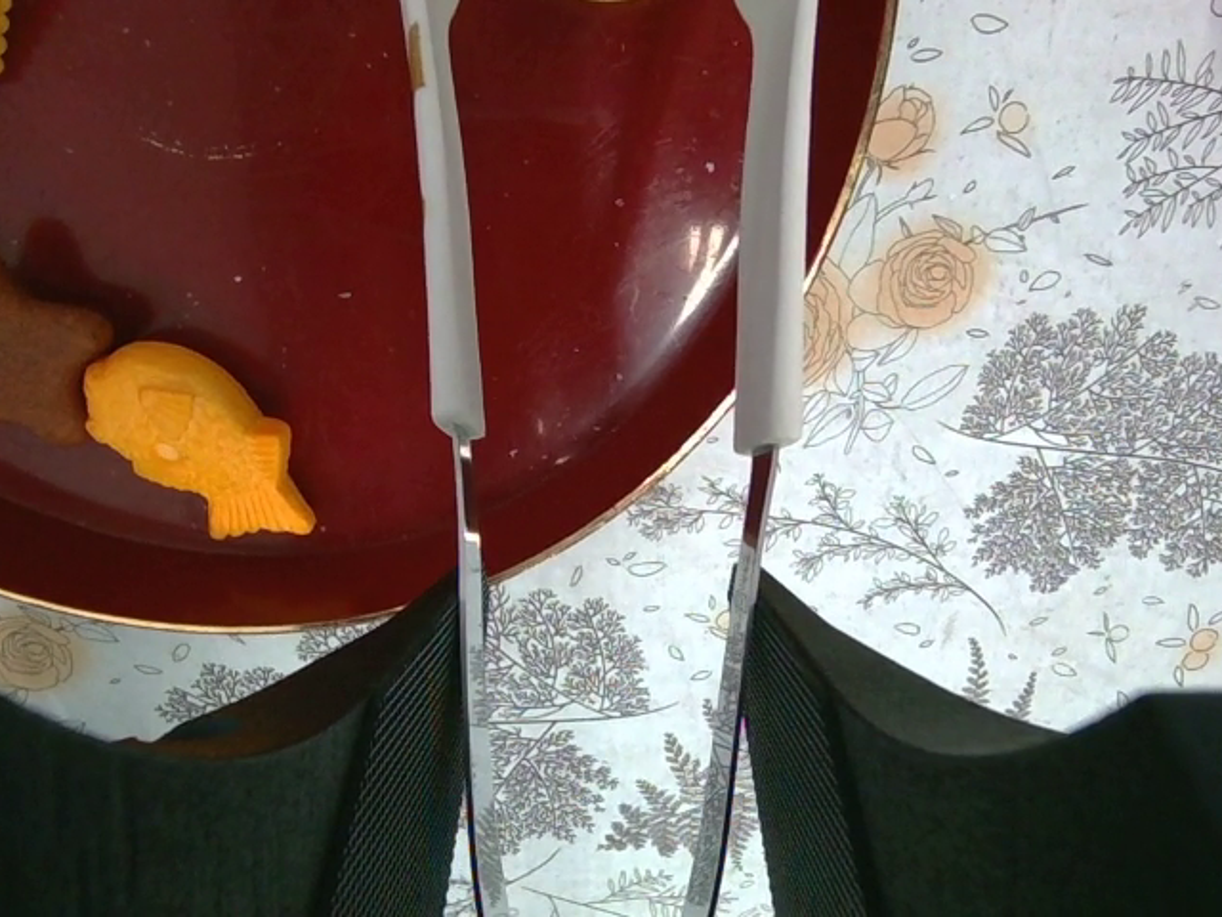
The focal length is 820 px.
### From what you can see on screen, is the orange fish-shaped biscuit up or down from the dark red plate @ (178, 157)?
[a] up
[b] down
b

### Is the orange fish-shaped biscuit less than 2.1 cm wide?
[a] Yes
[b] No
b

